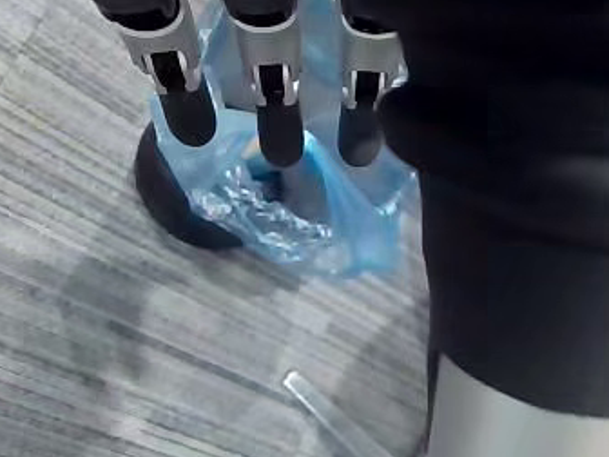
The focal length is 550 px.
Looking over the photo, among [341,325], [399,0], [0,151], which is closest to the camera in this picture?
[399,0]

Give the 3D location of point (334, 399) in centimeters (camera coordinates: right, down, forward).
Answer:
(4.0, 22.2, 70.8)

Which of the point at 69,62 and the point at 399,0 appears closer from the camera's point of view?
the point at 399,0

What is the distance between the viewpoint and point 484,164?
0.06 meters

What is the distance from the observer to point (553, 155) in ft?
0.18

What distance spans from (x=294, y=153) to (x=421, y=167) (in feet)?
0.37

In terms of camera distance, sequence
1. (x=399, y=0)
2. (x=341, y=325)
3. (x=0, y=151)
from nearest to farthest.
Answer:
(x=399, y=0), (x=0, y=151), (x=341, y=325)

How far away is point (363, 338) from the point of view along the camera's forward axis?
2.415 ft

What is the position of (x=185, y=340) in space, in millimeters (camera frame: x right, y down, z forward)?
(-129, 124, 632)

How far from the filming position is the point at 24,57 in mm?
588

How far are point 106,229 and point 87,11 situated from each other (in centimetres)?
23.0

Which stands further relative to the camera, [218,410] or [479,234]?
[218,410]

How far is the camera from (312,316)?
0.71 m

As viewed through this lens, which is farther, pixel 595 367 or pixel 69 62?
pixel 69 62

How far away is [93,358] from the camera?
0.59 m

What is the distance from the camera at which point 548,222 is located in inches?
2.28

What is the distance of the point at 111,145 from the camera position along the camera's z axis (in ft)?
2.02

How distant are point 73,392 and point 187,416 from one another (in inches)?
4.62

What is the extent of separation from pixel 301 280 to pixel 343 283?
0.06 meters

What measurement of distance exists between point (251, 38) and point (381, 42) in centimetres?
4.0

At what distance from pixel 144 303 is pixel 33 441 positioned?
15.9cm

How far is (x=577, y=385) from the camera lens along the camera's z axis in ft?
0.22

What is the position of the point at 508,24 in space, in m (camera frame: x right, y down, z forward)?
(0.020, -0.020, 0.051)
